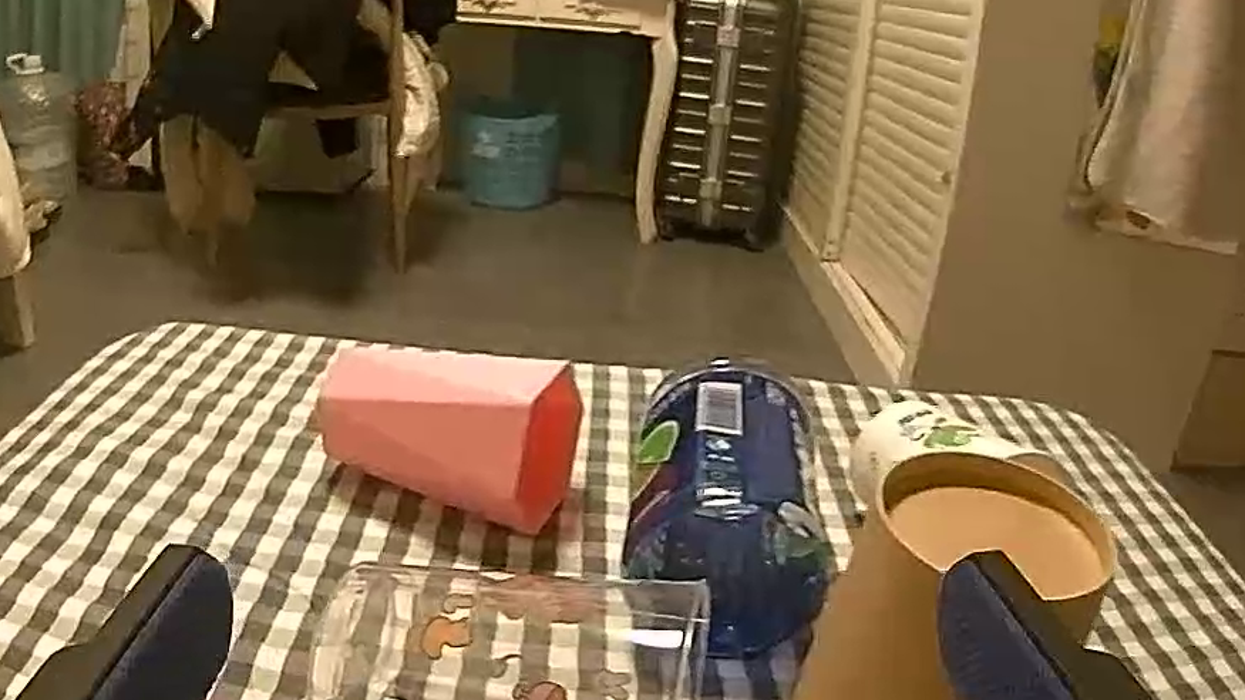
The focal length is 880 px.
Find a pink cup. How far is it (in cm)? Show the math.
Pixel: (453, 438)
Opposite edges: (434, 502), (458, 353)
Size in the image = sqrt((458 - 434)^2 + (502 - 353)^2) = 151 px
Actual size ≈ 5.9 cm
Depth = focal length * actual size / size in the image = 880 * 5.9 / 151 = 34.4 cm
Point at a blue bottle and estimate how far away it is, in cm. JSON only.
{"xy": [727, 517], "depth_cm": 25.9}
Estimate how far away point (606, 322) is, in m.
1.92
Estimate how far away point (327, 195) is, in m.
2.57
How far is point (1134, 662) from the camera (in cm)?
27.4
